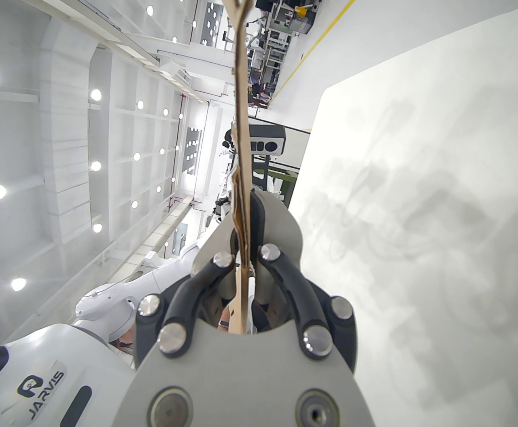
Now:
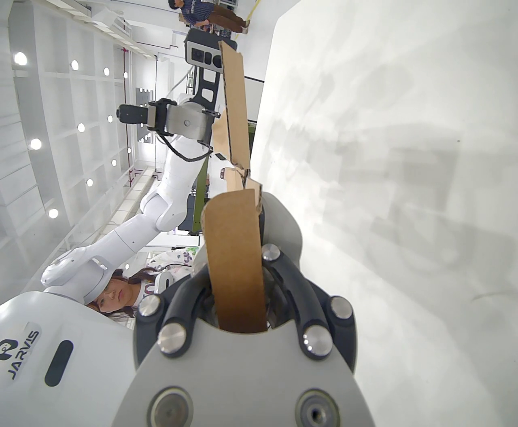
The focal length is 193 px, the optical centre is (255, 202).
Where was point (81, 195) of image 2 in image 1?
[125, 214]
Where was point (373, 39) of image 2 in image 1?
[429, 140]
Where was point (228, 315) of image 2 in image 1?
moved
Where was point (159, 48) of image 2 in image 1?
[212, 95]
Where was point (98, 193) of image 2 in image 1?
[140, 214]
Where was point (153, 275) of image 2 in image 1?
hidden
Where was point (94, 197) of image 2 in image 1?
[136, 218]
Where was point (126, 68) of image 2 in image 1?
[182, 110]
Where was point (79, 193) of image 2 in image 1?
[124, 212]
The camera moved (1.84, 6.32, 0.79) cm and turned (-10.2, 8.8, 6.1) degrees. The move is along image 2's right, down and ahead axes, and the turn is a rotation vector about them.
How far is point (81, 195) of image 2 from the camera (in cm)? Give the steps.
Same point in image 1: (125, 214)
Lens distortion: too large to triangulate
Depth by eye ≈ 446.2 cm
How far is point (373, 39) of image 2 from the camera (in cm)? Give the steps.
Same point in image 1: (429, 140)
Lens distortion: too large to triangulate
Depth by eye ≈ 21.0 cm
